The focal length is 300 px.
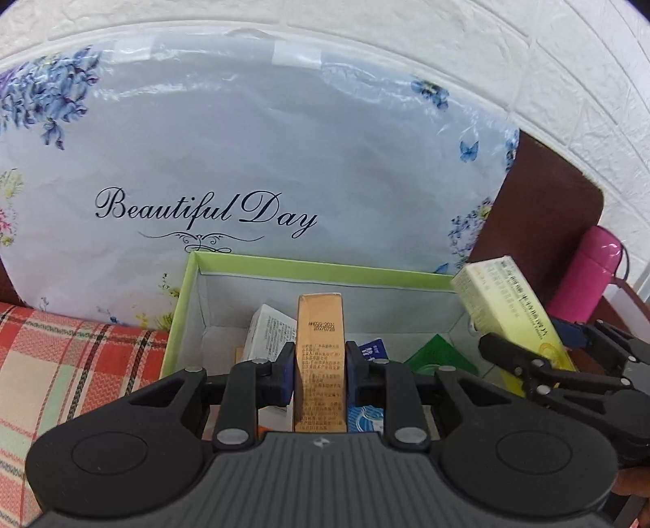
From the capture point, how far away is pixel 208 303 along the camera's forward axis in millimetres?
251

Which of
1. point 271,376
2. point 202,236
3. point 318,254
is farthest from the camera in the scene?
point 318,254

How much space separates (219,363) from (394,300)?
169mm

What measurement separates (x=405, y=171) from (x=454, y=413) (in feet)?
0.583

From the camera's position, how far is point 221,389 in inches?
3.60

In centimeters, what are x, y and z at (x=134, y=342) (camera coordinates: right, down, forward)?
(-17.8, 6.4, 24.5)

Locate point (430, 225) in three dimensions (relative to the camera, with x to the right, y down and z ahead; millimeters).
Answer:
(91, -41, 237)

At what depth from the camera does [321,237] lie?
0.230 metres

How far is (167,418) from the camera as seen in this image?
0.200 ft

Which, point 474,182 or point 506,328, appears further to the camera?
point 474,182

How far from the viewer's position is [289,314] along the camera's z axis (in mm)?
268

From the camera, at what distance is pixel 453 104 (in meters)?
0.175

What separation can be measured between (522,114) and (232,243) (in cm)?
27.9

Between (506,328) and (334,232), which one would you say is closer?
(506,328)

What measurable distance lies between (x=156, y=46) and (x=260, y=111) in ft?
0.279

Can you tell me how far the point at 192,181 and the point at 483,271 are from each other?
0.697 feet

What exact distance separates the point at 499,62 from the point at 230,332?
342mm

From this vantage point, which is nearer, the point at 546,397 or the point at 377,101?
the point at 546,397

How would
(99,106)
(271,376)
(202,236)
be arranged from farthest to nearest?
(202,236), (99,106), (271,376)

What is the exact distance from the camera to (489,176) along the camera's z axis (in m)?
0.214

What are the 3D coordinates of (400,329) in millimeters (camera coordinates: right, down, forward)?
(84, 57, 304)

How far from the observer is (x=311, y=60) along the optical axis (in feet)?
0.489

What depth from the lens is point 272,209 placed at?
0.687ft
